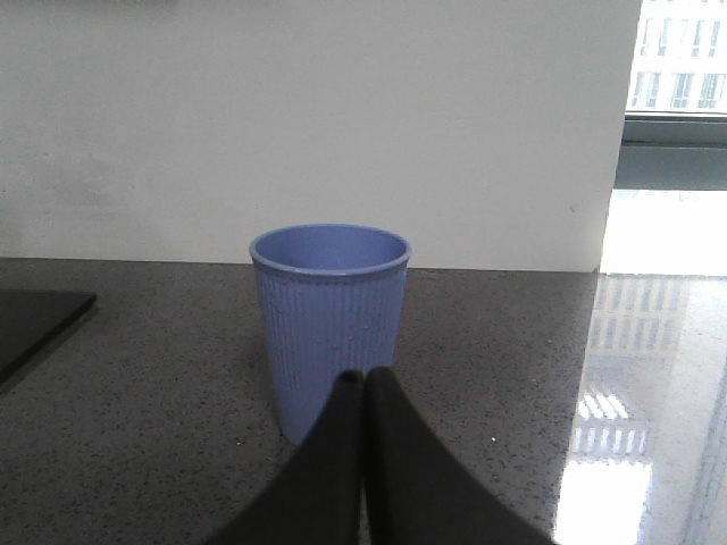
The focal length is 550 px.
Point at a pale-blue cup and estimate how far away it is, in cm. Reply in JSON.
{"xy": [328, 319], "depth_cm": 24.6}
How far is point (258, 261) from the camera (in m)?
0.259
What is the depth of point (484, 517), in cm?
6.5
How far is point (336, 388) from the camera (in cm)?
10.3
